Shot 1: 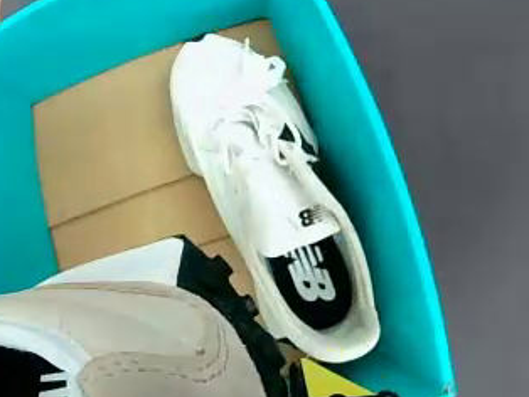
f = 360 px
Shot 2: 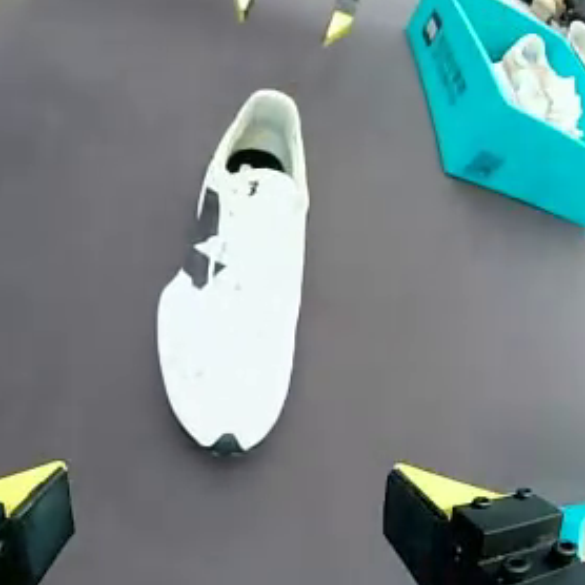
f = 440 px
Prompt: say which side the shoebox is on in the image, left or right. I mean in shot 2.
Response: right

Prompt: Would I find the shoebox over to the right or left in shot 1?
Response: left

